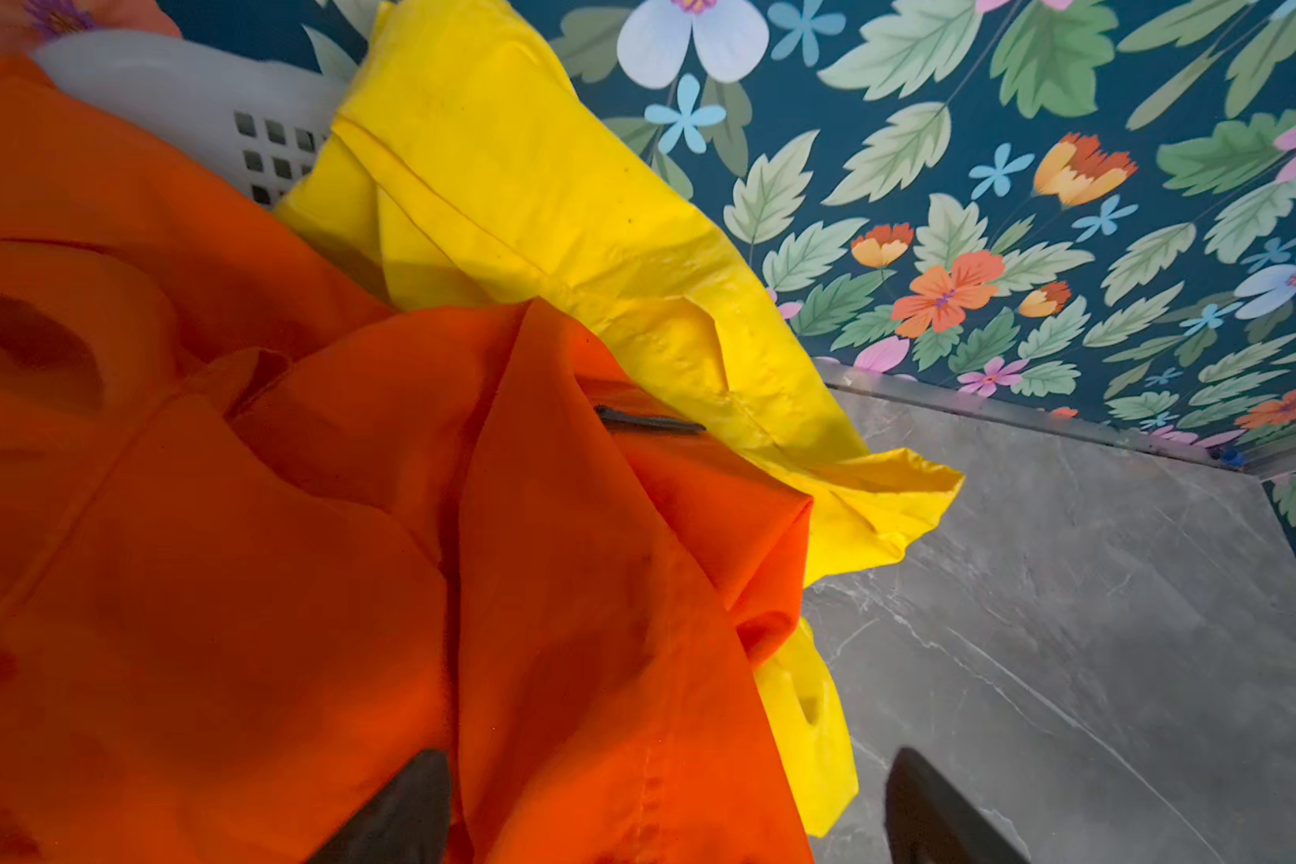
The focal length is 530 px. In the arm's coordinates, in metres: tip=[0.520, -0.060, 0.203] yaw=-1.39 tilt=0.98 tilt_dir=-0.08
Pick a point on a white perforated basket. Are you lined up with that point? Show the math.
White perforated basket: at (246, 114)
Spot straight below the gripper: (522, 769)
Error right in the image ≈ -0.157 m
Error up in the image ≈ 0.237 m
Image right, in the arm's axes = (cos(yaw), sin(yaw)) = (cos(-1.39), sin(-1.39)) = (0.180, -0.984)
Image up, in the arm's axes = (-sin(yaw), cos(yaw)) = (0.984, 0.180)
Move = error right × image right + error up × image up = -0.157 × (0.180, -0.984) + 0.237 × (0.984, 0.180) = (0.205, 0.197) m
Target = tip + move = (0.520, -0.060) + (0.205, 0.197) = (0.725, 0.137) m
Distance to move = √(0.205² + 0.197²) = 0.284 m
Lined up (within 0.02 m)? 0.284 ≥ 0.02, so no
